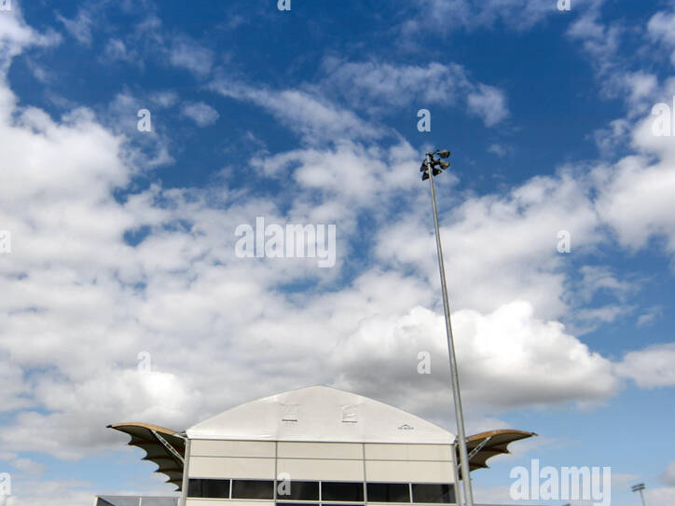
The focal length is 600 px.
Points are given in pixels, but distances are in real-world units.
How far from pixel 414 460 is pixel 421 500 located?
194 cm

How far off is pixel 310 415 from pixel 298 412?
2.15 feet

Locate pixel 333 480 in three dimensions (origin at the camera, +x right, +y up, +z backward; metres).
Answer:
(-0.26, -11.57, -29.75)

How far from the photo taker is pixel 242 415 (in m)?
31.0

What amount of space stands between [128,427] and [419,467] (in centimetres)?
1516

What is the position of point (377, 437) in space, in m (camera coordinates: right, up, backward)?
(1.98, -9.66, -30.85)

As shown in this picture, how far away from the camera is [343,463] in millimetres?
30155

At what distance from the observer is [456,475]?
30.1m

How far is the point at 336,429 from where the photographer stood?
102ft

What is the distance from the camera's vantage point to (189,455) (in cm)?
2963

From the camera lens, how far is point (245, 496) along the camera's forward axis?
28.9m

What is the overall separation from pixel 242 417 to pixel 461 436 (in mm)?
15588

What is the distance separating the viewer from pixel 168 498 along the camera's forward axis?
108ft

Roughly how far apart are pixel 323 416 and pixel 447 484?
23.0 feet

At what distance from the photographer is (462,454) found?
18313 millimetres

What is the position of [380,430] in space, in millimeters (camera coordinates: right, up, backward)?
(2182, -9361, -31012)

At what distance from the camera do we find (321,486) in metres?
29.6
